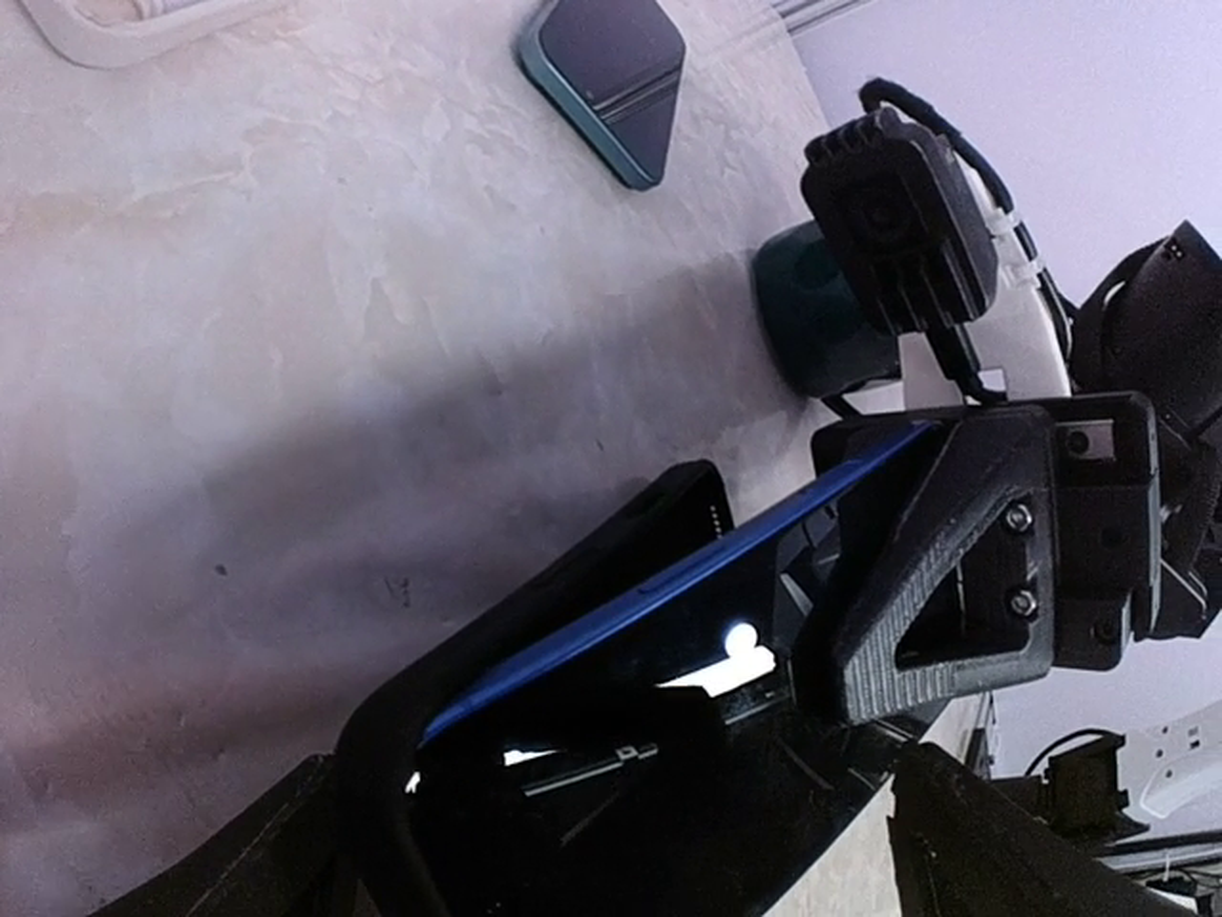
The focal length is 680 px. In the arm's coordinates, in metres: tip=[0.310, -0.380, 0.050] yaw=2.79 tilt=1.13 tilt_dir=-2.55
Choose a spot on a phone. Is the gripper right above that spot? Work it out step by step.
Phone: at (604, 58)
Spot straight below the gripper: (621, 794)
Gap right in the picture ≈ 0.033 m, ignoring height (the point only appears left of the landing spot because of the viewpoint)
Gap up in the picture ≈ 0.227 m
Picture right, in the arm's axes = (cos(yaw), sin(yaw)) = (cos(2.79), sin(2.79)) = (-0.939, 0.344)
Picture up, in the arm's axes = (-sin(yaw), cos(yaw)) = (-0.344, -0.939)
Move = gap right × picture right + gap up × picture up = 0.033 × (-0.939, 0.344) + 0.227 × (-0.344, -0.939) = (-0.109, -0.202) m
Goal = tip + move = (0.310, -0.380) + (-0.109, -0.202) = (0.201, -0.582) m
Distance to move = √((-0.109)² + (-0.202)²) = 0.230 m
Lined up (within 0.02 m)? 0.230 ≥ 0.02, so no
